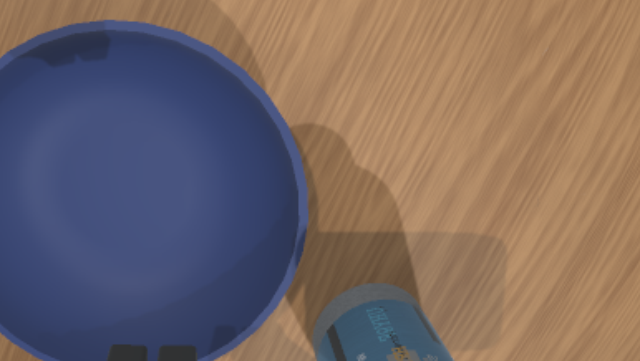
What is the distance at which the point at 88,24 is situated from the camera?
16.7 centimetres

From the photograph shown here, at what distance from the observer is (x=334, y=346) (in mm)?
221

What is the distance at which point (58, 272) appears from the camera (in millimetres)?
215

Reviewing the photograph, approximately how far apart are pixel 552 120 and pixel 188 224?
15.4 cm

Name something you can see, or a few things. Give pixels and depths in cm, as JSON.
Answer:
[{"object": "bowl", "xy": [120, 196], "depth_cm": 21.6}]

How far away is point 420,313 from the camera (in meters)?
0.233

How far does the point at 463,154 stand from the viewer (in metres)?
0.239

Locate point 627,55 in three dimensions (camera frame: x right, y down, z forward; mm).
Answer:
(134, -55, 239)

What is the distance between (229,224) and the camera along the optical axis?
0.731 feet

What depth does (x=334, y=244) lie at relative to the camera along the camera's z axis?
0.240m

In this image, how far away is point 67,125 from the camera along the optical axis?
206 millimetres

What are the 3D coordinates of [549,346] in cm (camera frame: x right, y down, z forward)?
(11.3, 7.7, 27.5)
